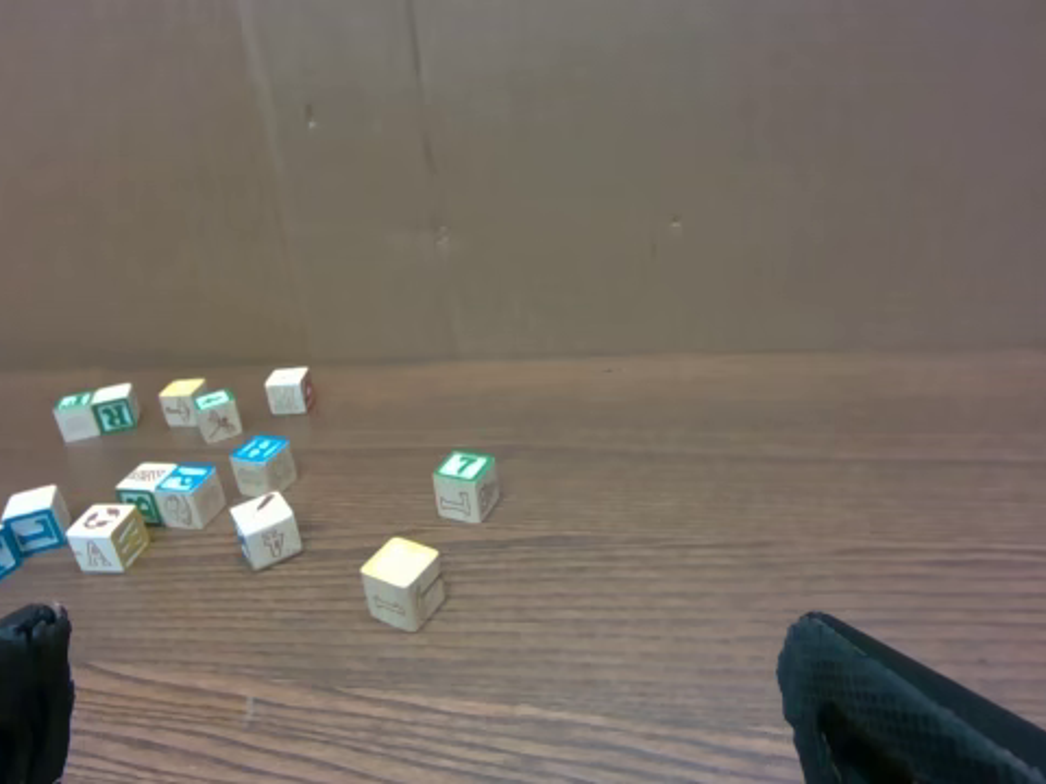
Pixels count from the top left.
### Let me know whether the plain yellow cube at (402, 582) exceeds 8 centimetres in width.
No.

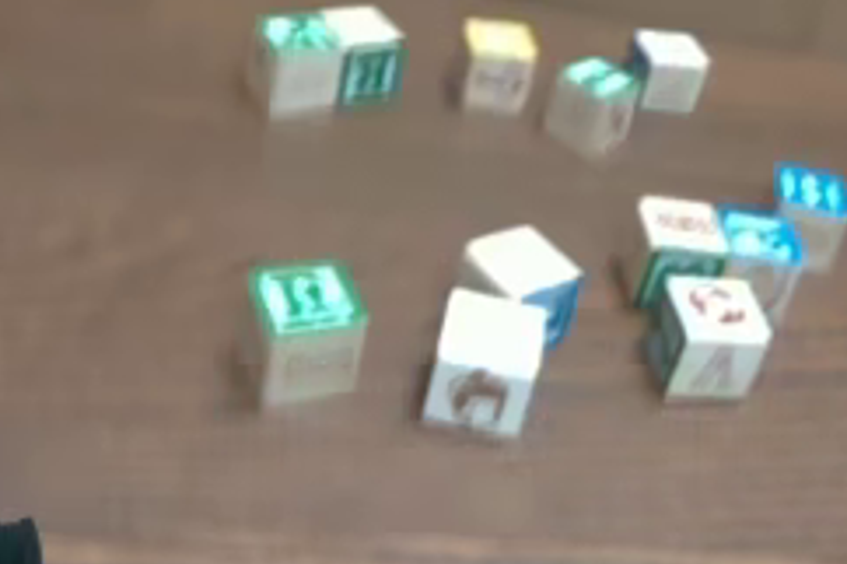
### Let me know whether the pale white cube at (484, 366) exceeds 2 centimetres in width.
Yes.

